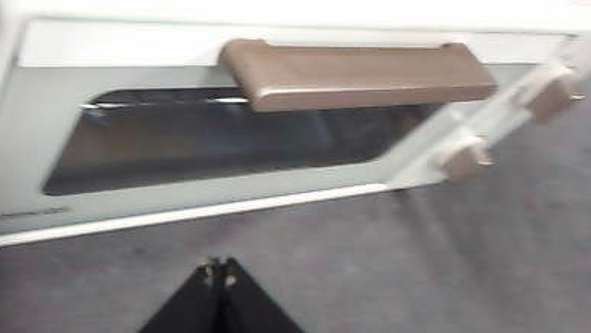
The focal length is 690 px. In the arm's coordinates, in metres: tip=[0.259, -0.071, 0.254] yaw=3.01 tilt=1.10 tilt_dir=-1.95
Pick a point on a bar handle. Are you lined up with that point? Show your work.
Bar handle: at (360, 75)
Going straight down, the gripper lands: below the image
Offset right in the image ~ 0.082 m
Offset up in the image ~ 0.135 m
Image right, in the arm's axes = (cos(yaw), sin(yaw)) = (cos(3.01), sin(3.01)) = (-0.991, 0.131)
Image up, in the arm's axes = (-sin(yaw), cos(yaw)) = (-0.131, -0.991)
Move = offset right * image right + offset up * image up = 0.082 * (-0.991, 0.131) + 0.135 * (-0.131, -0.991) = (-0.099, -0.123) m
Goal = tip + move = (0.259, -0.071) + (-0.099, -0.123) = (0.160, -0.194) m
Length of the move = sqrt((-0.099)**2 + (-0.123)**2) = 0.158 m
Lined up (within 0.02 m)? 0.158 >= 0.02, so no
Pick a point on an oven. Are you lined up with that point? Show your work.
Oven: at (237, 5)
Going straight down, the gripper lands: below the image
Offset right in the image ~ 0.023 m
Offset up in the image ~ 0.135 m
Image right, in the arm's axes = (cos(yaw), sin(yaw)) = (cos(3.01), sin(3.01)) = (-0.991, 0.131)
Image up, in the arm's axes = (-sin(yaw), cos(yaw)) = (-0.131, -0.991)
Move = offset right * image right + offset up * image up = 0.023 * (-0.991, 0.131) + 0.135 * (-0.131, -0.991) = (-0.040, -0.131) m
Goal = tip + move = (0.259, -0.071) + (-0.040, -0.131) = (0.219, -0.202) m
Length of the move = sqrt((-0.040)**2 + (-0.131)**2) = 0.137 m
Lined up (within 0.02 m)? 0.137 >= 0.02, so no
